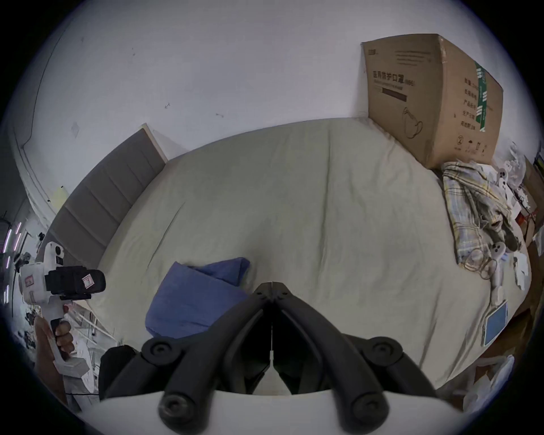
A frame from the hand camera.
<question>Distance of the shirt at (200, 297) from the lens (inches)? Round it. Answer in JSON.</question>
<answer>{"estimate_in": 11}</answer>
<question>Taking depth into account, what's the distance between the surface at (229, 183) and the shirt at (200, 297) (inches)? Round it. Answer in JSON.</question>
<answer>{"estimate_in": 15}</answer>
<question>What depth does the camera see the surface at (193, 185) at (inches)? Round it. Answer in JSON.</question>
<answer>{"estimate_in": 24}</answer>
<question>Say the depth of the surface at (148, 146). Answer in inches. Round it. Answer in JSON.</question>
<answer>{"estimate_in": 35}</answer>
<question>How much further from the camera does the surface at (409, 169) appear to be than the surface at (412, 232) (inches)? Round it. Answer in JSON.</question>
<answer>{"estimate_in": 5}</answer>
